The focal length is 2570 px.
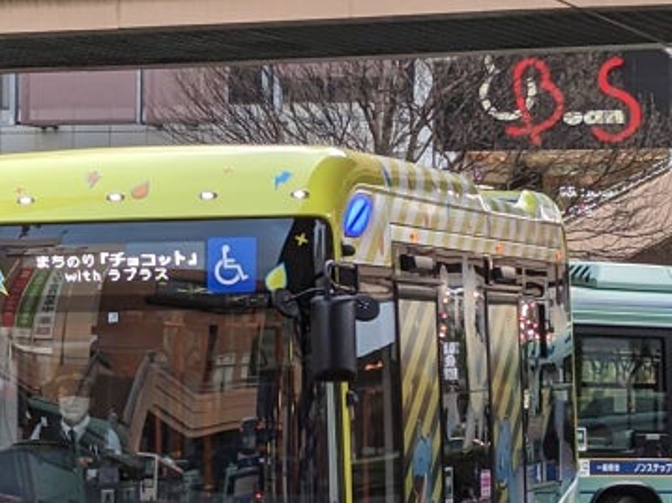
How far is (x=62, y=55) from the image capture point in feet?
77.4

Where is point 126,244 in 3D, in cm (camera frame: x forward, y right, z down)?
(1144, -93, -3)

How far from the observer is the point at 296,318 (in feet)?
36.9

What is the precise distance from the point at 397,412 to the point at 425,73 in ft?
78.4

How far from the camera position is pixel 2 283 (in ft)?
37.9

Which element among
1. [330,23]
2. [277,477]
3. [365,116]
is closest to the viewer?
[277,477]

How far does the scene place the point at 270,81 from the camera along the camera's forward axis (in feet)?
119

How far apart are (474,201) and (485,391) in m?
1.05

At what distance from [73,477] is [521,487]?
13.3 ft

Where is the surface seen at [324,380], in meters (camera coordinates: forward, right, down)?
(11.02, -0.05, 0.55)

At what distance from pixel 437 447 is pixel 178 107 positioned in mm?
27557

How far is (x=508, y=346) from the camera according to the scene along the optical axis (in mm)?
14553

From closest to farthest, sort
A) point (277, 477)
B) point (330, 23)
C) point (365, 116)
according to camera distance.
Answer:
point (277, 477)
point (330, 23)
point (365, 116)

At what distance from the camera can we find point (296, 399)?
1117 centimetres

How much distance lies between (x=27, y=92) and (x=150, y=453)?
39065mm

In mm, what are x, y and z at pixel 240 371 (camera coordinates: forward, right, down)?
(11269, -418, 525)

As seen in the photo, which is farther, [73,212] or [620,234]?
[620,234]

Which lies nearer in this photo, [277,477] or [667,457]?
[277,477]

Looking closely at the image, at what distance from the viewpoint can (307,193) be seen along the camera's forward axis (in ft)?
37.4

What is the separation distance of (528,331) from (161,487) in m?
4.34

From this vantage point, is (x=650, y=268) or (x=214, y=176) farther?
(x=650, y=268)

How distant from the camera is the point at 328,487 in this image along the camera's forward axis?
11.1 metres

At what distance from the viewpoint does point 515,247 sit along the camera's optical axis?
585 inches
